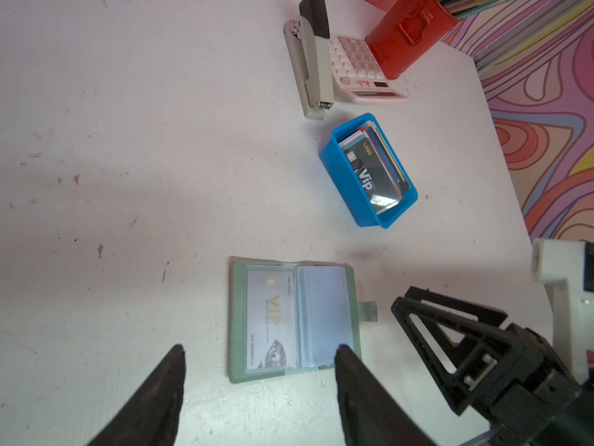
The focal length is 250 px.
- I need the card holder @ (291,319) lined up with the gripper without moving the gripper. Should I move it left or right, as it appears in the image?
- Left
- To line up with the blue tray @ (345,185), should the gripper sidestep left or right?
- Right
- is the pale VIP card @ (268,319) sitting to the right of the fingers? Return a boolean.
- True
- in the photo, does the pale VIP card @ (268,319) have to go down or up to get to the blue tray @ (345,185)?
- Up
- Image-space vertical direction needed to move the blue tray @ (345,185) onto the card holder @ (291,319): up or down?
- Down
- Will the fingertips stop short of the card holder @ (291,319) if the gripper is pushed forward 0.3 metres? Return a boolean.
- False
